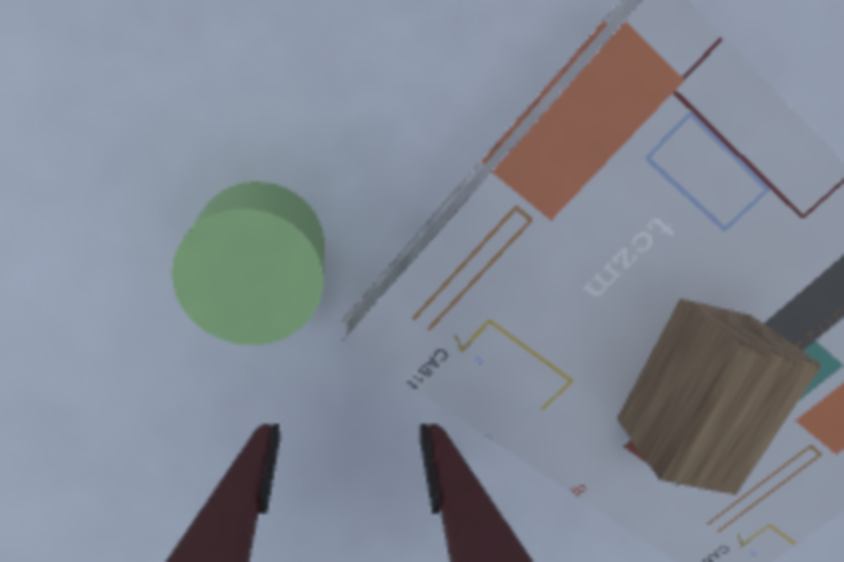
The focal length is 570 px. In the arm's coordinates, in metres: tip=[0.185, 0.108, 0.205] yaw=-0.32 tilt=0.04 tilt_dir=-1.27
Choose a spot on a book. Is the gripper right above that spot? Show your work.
Book: at (653, 230)
Where the gripper would land: (342, 223)
Gap right in the image: about 0.113 m
Gap up in the image: about 0.003 m
Image right, in the arm's axes = (cos(yaw), sin(yaw)) = (cos(-0.32), sin(-0.32)) = (0.949, -0.315)
Image up, in the arm's axes = (-sin(yaw), cos(yaw)) = (0.315, 0.949)
Move = gap right * image right + gap up * image up = 0.113 * (0.949, -0.315) + 0.003 * (0.315, 0.949) = (0.108, -0.033) m
Goal = tip + move = (0.185, 0.108) + (0.108, -0.033) = (0.293, 0.075) m
Length of the move = sqrt(0.108^2 + (-0.033)^2) = 0.113 m
Lined up (within 0.02 m)? 0.113 >= 0.02, so no
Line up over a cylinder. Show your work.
Cylinder: at (251, 265)
Where the gripper would land: (342, 223)
Gap right in the image: about -0.032 m
Gap up in the image: about -0.002 m
Image right, in the arm's axes = (cos(yaw), sin(yaw)) = (cos(-0.32), sin(-0.32)) = (0.949, -0.315)
Image up, in the arm's axes = (-sin(yaw), cos(yaw)) = (0.315, 0.949)
Move = gap right * image right + gap up * image up = -0.032 * (0.949, -0.315) + (-0.002) * (0.315, 0.949) = (-0.031, 0.008) m
Goal = tip + move = (0.185, 0.108) + (-0.031, 0.008) = (0.154, 0.116) m
Length of the move = sqrt((-0.031)^2 + 0.008^2) = 0.032 m
Already lined up (within 0.02 m)? 0.032 >= 0.02, so no
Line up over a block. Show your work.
Block: at (714, 395)
Where the gripper would land: (342, 223)
Gap right in the image: about 0.125 m
Gap up in the image: about -0.043 m
Image right, in the arm's axes = (cos(yaw), sin(yaw)) = (cos(-0.32), sin(-0.32)) = (0.949, -0.315)
Image up, in the arm's axes = (-sin(yaw), cos(yaw)) = (0.315, 0.949)
Move = gap right * image right + gap up * image up = 0.125 * (0.949, -0.315) + (-0.043) * (0.315, 0.949) = (0.105, -0.080) m
Goal = tip + move = (0.185, 0.108) + (0.105, -0.080) = (0.290, 0.028) m
Length of the move = sqrt(0.105^2 + (-0.080)^2) = 0.132 m
Already lined up (within 0.02 m)? 0.132 >= 0.02, so no
